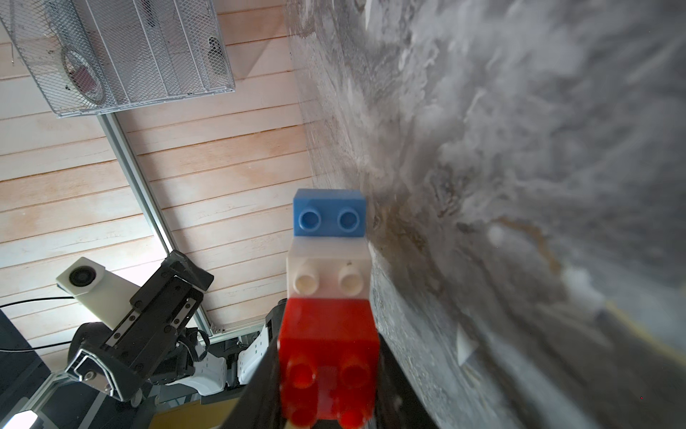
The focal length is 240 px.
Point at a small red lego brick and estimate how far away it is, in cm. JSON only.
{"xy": [327, 335], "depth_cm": 7.3}
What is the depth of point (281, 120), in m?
0.599
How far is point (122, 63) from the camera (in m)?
0.418
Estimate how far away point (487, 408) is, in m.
0.081
